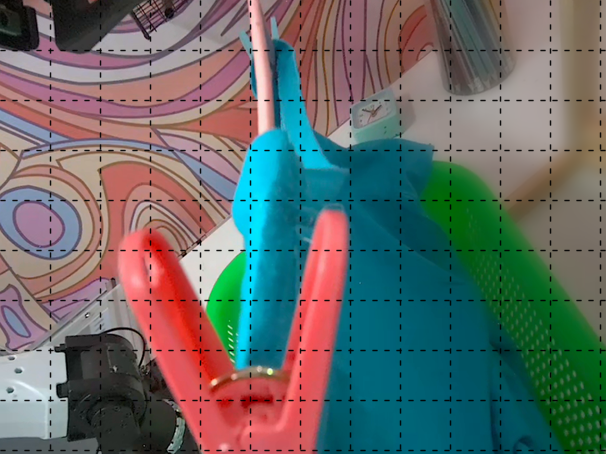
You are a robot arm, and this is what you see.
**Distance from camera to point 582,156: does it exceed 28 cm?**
Yes

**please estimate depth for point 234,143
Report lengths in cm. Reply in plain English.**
68.3 cm, roughly.

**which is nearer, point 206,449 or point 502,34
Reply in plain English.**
It looks like point 206,449 is nearer.

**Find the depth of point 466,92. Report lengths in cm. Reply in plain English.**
That's 58.6 cm.

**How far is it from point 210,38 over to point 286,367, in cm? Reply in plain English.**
It comes to 59.4 cm.

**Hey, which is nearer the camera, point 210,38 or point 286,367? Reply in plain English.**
It's point 286,367.

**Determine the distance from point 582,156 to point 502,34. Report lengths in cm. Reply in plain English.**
It comes to 18.0 cm.

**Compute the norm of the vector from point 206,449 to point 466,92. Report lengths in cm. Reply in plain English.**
Best guess: 59.0 cm.

